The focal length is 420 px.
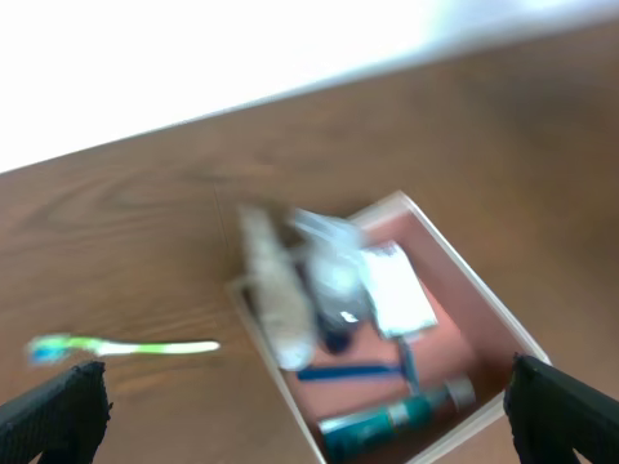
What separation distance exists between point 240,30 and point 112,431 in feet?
1.518

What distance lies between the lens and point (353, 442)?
0.371m

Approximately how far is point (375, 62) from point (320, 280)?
43.3 cm

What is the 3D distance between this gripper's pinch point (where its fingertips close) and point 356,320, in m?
0.254

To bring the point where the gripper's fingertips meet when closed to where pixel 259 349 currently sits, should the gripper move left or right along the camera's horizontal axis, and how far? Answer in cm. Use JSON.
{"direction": "left", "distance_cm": 4.8}

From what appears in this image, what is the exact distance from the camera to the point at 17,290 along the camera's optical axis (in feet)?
1.506

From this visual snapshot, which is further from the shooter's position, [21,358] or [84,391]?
[21,358]

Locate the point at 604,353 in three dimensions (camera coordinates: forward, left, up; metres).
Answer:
(0.425, -0.297, -0.123)

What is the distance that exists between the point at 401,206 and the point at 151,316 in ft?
0.938

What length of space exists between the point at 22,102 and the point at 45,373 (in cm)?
31.1

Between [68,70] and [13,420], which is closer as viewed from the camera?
[13,420]

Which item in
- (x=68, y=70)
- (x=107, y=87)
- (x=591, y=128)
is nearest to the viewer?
(x=68, y=70)

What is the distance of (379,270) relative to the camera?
0.442 meters

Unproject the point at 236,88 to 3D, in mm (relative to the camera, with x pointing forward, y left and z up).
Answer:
(577, 101, 199)

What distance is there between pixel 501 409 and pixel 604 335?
0.198 metres

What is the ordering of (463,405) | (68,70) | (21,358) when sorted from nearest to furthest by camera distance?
1. (463,405)
2. (21,358)
3. (68,70)

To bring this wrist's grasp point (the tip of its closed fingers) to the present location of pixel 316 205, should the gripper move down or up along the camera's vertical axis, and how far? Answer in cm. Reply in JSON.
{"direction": "up", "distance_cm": 6.7}

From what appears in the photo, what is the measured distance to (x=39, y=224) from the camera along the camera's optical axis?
505 millimetres

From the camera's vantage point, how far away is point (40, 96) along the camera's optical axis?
48.3 cm

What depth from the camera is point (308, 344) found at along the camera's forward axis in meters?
0.330

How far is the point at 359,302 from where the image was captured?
33.9cm

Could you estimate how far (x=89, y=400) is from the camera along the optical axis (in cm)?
8.6

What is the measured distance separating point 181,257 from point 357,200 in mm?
224

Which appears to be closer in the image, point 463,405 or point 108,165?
point 463,405

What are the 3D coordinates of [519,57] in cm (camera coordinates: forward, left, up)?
(67.7, -33.6, 28.1)

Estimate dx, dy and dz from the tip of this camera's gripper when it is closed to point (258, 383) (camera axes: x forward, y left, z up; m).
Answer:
(0.314, 0.047, -0.115)

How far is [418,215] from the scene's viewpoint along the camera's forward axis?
404 millimetres
